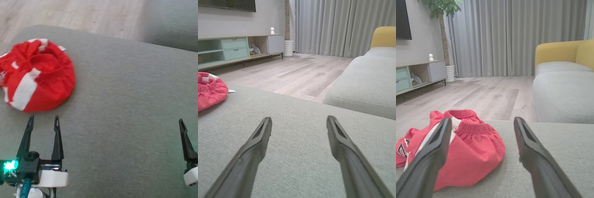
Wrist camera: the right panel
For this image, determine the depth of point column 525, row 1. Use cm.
336.8 cm
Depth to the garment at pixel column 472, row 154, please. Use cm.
22.6 cm
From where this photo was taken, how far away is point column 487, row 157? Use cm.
23.8 cm
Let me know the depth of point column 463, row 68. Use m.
3.978 m
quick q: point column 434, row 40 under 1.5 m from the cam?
nope
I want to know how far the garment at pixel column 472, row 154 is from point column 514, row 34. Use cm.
369.5 cm
